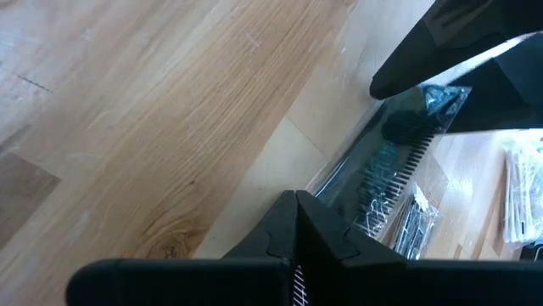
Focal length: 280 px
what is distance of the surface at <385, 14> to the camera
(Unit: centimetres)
Its depth is about 13.2 cm.
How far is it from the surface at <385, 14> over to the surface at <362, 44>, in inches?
It's about 0.9 in.
